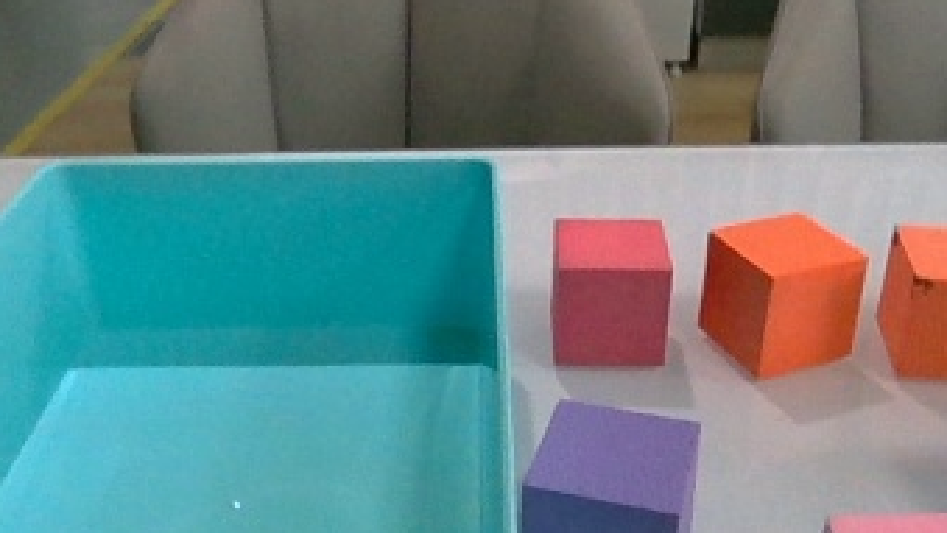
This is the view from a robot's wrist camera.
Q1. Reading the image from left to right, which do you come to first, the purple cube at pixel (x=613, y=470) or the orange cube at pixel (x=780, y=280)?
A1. the purple cube

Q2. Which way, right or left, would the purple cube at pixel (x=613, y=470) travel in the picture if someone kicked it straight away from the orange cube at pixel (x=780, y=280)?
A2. left

